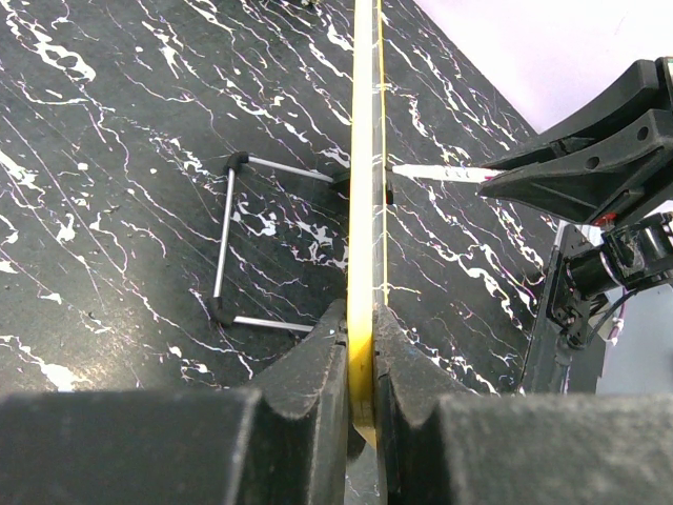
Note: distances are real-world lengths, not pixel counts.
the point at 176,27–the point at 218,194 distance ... 0.183m.
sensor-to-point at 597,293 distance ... 0.601m.
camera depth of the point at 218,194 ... 0.395m.
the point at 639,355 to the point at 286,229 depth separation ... 0.231m.
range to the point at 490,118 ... 0.700m.
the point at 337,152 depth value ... 0.489m.
